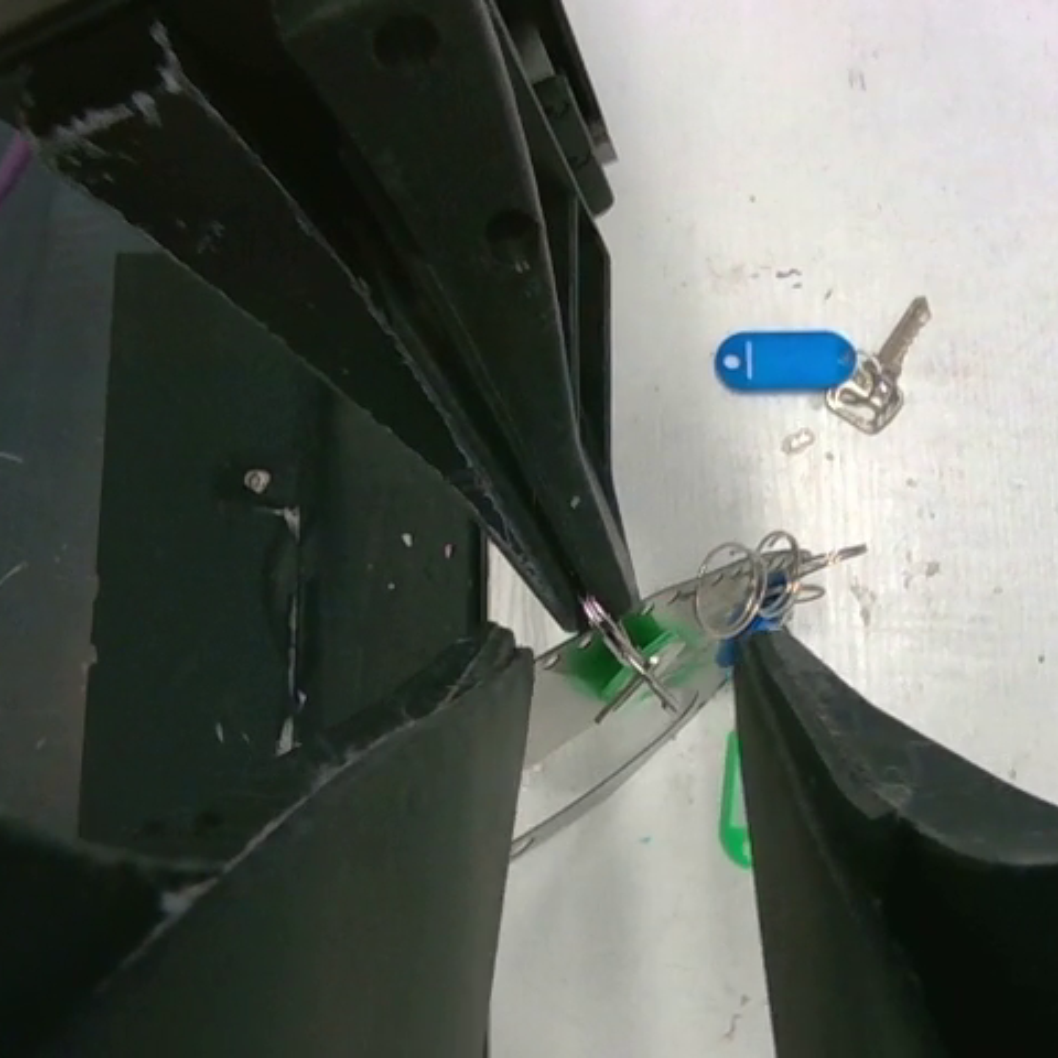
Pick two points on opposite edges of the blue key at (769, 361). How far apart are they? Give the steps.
Actual size ≈ 4.9 cm
Endpoints: (715, 361), (856, 361)
Size in pixels = 856 - 715 = 141 px
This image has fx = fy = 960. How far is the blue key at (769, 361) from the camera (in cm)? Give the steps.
Distance from the camera = focal length * actual size / size in pixels = 960 * 4.9 / 141 = 33.4 cm
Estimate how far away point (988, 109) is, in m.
0.356
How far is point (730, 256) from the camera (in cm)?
34.8
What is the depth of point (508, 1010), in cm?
30.6
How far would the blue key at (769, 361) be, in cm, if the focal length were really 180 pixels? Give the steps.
Distance from the camera = focal length * actual size / size in pixels = 180 * 4.9 / 141 = 6.3 cm
